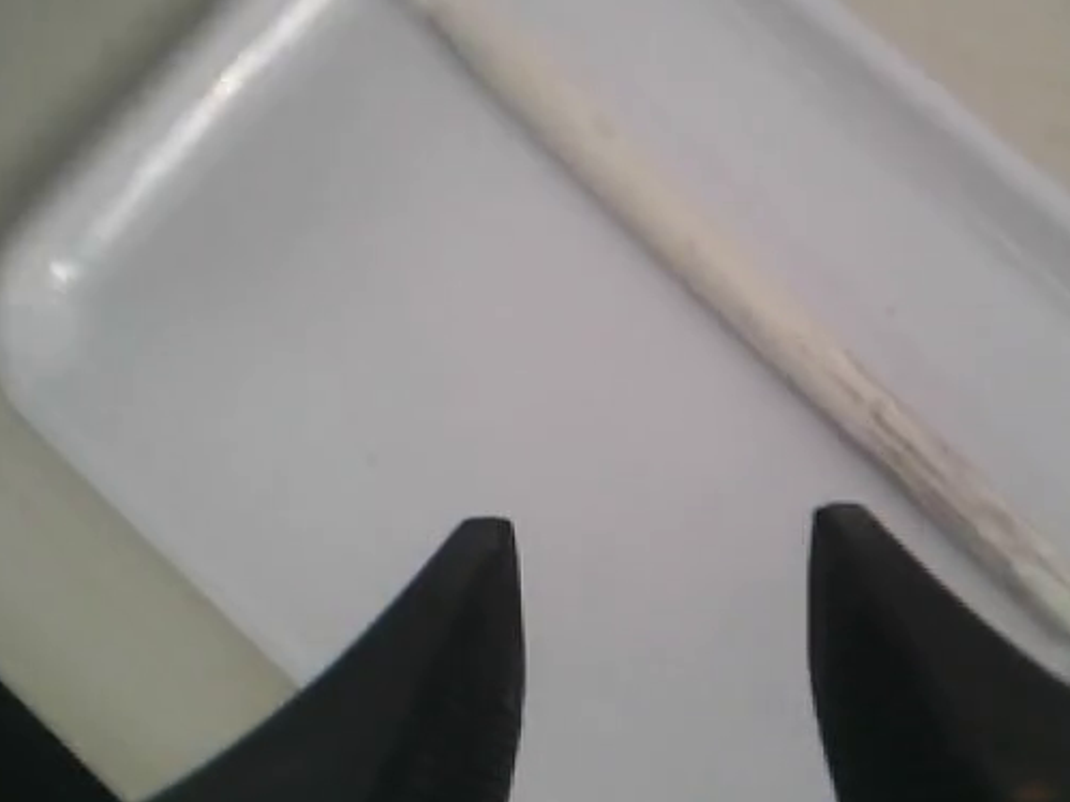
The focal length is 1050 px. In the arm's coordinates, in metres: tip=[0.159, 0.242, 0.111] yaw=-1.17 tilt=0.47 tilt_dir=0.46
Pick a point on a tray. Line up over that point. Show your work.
Tray: pixel (318, 318)
Going straight down, the gripper lands at: (657, 500)
Gap right in the picture ~ -0.082 m
Gap up in the picture ~ 0.041 m
Picture right, in the arm's axes = (cos(yaw), sin(yaw)) = (cos(-1.17), sin(-1.17)) = (0.390, -0.921)
Picture up, in the arm's axes = (-sin(yaw), cos(yaw)) = (0.921, 0.390)
Move = gap right * picture right + gap up * picture up = -0.082 * (0.390, -0.921) + 0.041 * (0.921, 0.390) = (0.006, 0.092) m
New position = tip + move = (0.159, 0.242) + (0.006, 0.092) = (0.165, 0.334) m
Distance to move = sqrt(0.006**2 + 0.092**2) = 0.092 m
Already lined up (within 0.02 m)? 0.092 >= 0.02, so no
